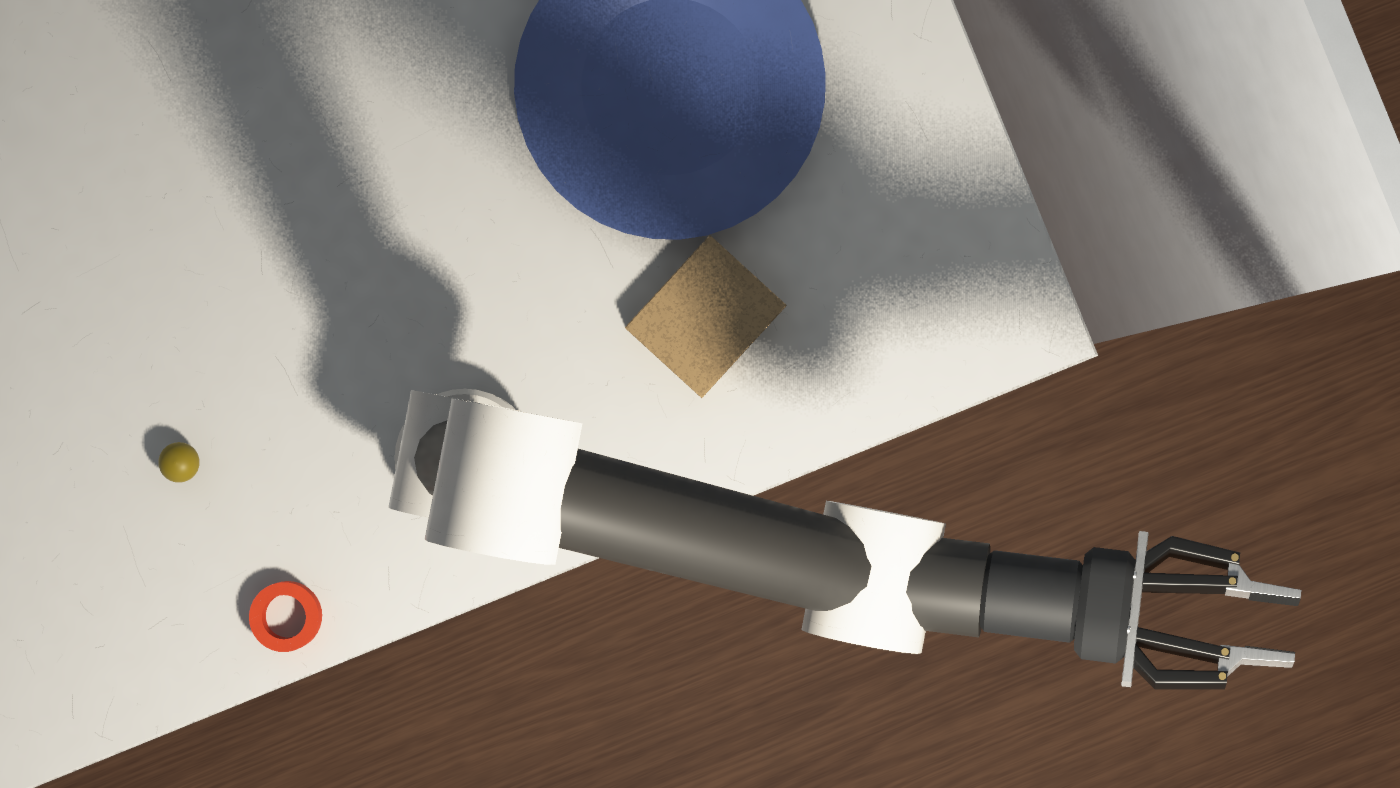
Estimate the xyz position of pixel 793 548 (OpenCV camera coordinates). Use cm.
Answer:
(5.7, 9.3, 165.5)

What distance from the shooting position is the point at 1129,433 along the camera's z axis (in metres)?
2.946

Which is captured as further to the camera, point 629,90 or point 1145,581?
point 629,90

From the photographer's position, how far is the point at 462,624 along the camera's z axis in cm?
294.1

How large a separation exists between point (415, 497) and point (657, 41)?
39.6 centimetres

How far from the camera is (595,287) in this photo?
200.9 centimetres

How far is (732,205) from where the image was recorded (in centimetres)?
199.5

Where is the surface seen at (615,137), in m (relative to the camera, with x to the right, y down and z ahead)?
(-0.062, -0.188, 2.007)

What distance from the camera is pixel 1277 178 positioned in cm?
182.4

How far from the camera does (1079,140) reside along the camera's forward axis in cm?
248.2

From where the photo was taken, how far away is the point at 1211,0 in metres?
1.808

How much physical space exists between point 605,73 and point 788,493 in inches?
39.81

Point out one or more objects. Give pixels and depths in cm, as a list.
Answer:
- box (705, 316): 198.1 cm

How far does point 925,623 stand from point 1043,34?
894 millimetres

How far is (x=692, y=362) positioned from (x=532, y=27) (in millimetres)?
271

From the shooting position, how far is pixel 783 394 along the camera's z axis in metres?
2.008

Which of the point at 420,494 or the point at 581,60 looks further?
the point at 581,60
